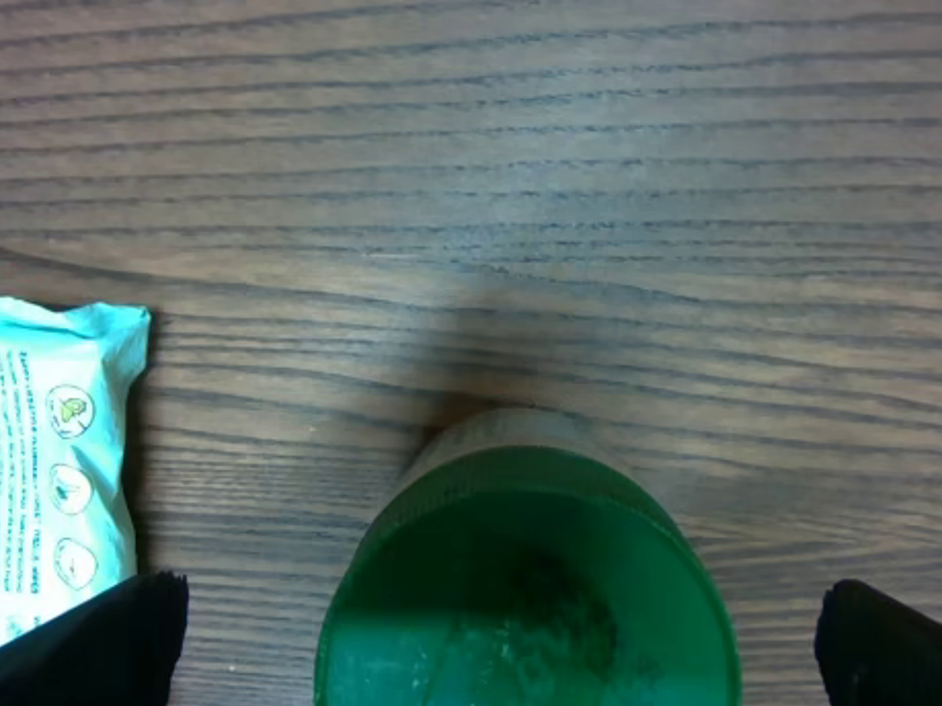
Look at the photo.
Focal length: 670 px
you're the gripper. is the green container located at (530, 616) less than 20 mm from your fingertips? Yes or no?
Yes.
